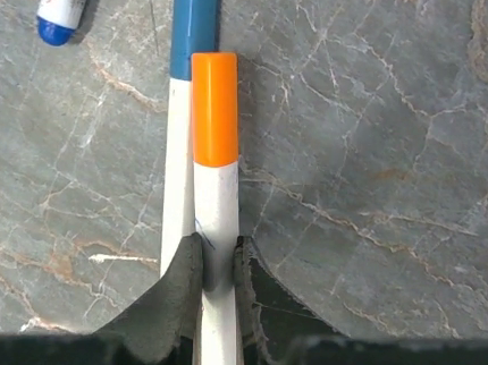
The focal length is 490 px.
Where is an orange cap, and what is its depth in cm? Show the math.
Position in the image: (213, 109)
Opposite edges: (214, 52), (216, 167)
Apparent size = √((216 − 214)² + (167 − 52)²) = 115 px
Physical size ≈ 3.0 cm
Depth = focal length × physical size / apparent size = 490 × 3.0 / 115 = 12.8 cm
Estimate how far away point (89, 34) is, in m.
0.153
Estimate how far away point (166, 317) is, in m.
0.084
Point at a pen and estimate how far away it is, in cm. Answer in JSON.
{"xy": [213, 201], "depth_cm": 13.6}
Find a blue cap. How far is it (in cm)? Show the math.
Position in the image: (195, 22)
Opposite edges: (172, 22), (219, 26)
Apparent size = √((219 − 172)² + (26 − 22)²) = 47 px
Physical size ≈ 1.3 cm
Depth = focal length × physical size / apparent size = 490 × 1.3 / 47 = 13.6 cm
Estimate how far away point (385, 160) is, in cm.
14.9
